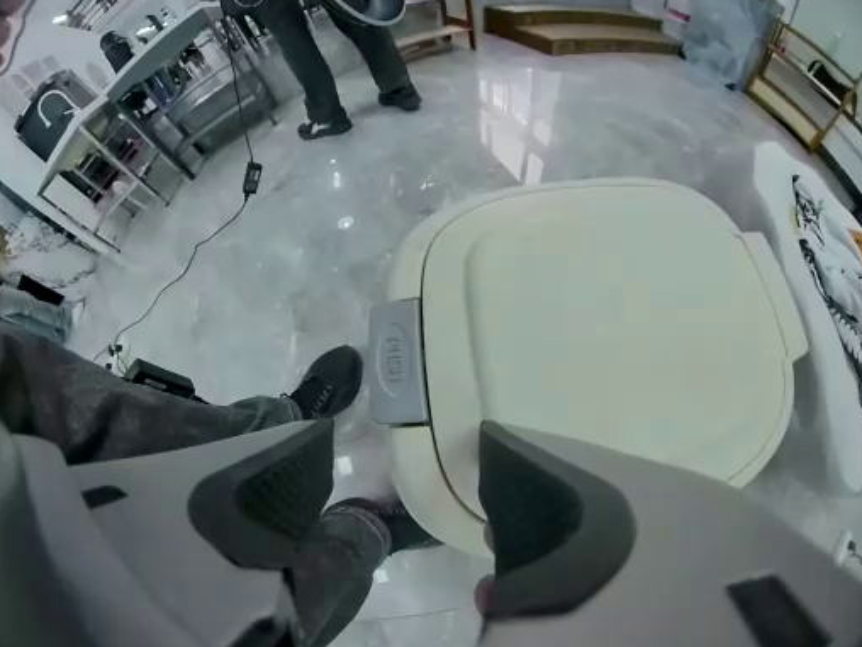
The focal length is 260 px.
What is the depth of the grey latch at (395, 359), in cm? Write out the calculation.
Real size ≈ 6.1 cm
Edge pixels: (391, 301), (401, 425)
Size in the image = sqrt((401 - 391)^2 + (425 - 301)^2) = 124 px
Depth = focal length * real size / size in the image = 260 * 6.1 / 124 = 12.8 cm
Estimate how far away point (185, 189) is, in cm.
124.8
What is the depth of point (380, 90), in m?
0.922
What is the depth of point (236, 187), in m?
1.035
